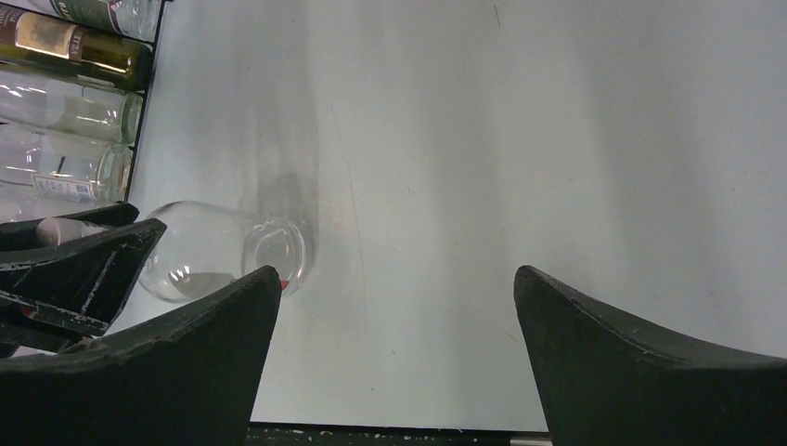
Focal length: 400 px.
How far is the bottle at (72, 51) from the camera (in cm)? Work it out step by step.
True span ≈ 6.9 cm
Opposite edges: (67, 74), (78, 26)
Span in the image = √((78 - 67)² + (74 - 26)²) = 49 px
Depth = focal length × true span / span in the image = 400 × 6.9 / 49 = 56.3 cm
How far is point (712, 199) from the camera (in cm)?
30.2
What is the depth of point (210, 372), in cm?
9.6
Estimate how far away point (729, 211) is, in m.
0.30
